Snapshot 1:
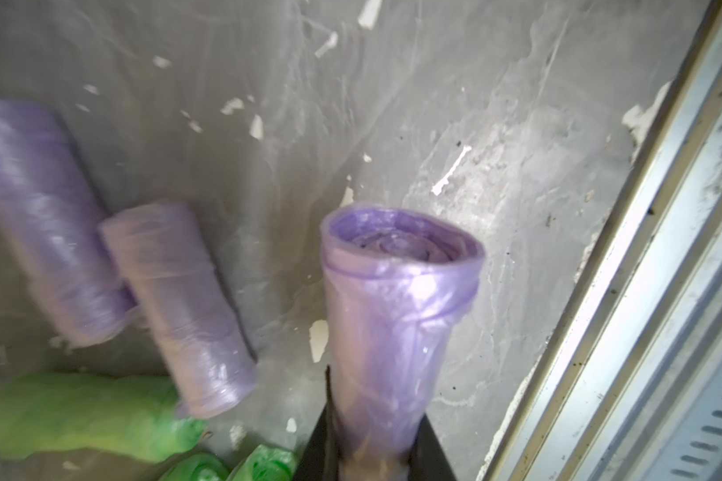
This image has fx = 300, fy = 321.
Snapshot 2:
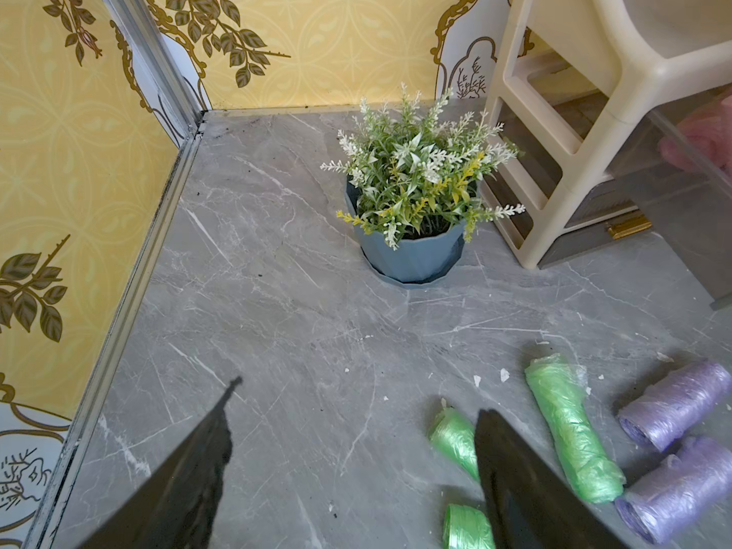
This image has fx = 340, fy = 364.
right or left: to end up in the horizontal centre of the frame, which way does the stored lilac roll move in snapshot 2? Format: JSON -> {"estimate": "left"}
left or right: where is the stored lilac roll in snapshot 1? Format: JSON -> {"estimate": "left"}
